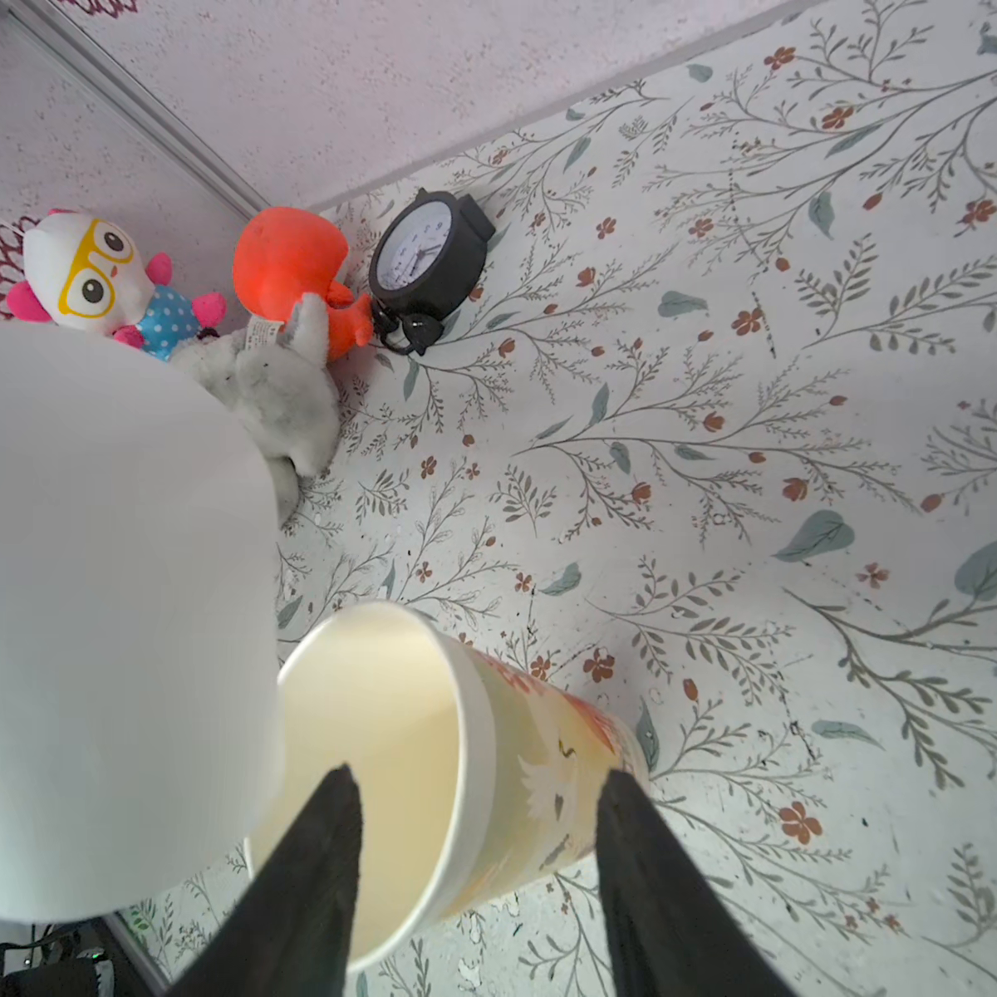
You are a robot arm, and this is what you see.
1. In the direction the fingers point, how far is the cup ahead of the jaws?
3.9 cm
